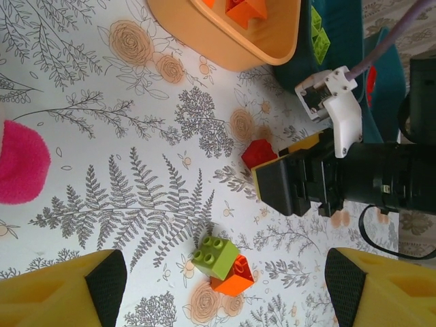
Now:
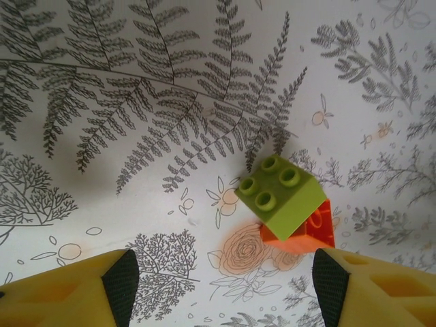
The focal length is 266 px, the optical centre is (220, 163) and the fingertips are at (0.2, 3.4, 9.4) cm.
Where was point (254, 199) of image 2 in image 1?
[203, 259]
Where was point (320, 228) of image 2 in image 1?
[243, 272]
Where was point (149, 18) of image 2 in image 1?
[142, 182]
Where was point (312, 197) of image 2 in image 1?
[231, 251]
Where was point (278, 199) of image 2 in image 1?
[215, 257]
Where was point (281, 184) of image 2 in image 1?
[215, 248]
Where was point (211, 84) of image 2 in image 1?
[171, 205]
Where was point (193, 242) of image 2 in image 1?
[173, 299]
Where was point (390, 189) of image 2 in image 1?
[282, 246]
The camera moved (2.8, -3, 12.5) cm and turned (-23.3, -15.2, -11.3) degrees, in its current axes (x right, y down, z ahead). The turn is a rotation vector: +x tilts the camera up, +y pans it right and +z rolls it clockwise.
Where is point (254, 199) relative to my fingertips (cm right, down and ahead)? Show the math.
Match in image 1: (203, 259)
Lens distortion: small
Without the rotation = (203, 259) rotated by (23.3, 15.2, 11.3) degrees = (266, 149)
Shift in y = 149 - 199 = -50 px
Pixels from centre = 149 - 163 = -14 px
Depth = (focal length * move down - pixels from centre * move ahead) / shift = (266 * (-3) - (-14) * 12.5) / (-50) = (-798 - (-175)) / (-50) = -623 / (-50) = 12.5 cm
Right of the camera = (x - centre x) * depth / focal length = (254 - 220) * 12.5 / 266 = 1.6 cm
Down from the camera = (y - centre y) * depth / focal length = (199 - 163) * 12.5 / 266 = 1.7 cm
Offset = (right, down, depth) - fingertips = (1.6, 1.7, 12.5) - (0.2, 3.4, 9.4) = (1.4, -1.7, 3.1) cm
Between the fingers? no
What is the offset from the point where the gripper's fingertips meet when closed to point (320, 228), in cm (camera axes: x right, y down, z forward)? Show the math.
Match in image 1: (243, 272)
Lens distortion: small
Without the rotation = (243, 272) rotated by (23.3, 15.2, 11.3) degrees = (302, 170)
Shift in y = 170 - 228 = -58 px
Pixels from centre = 170 - 163 = 7 px
Depth = (focal length * move down - pixels from centre * move ahead) / shift = (266 * (-3) - 7 * 12.5) / (-58) = (-798 - 87.5) / (-58) = -885.5 / (-58) = 15.3 cm
Right of the camera = (x - centre x) * depth / focal length = (320 - 220) * 15.3 / 266 = 5.8 cm
Down from the camera = (y - centre y) * depth / focal length = (228 - 163) * 15.3 / 266 = 3.7 cm
Offset = (right, down, depth) - fingertips = (5.8, 3.7, 15.3) - (0.2, 3.4, 9.4) = (5.6, 0.3, 5.9) cm
Between the fingers? no
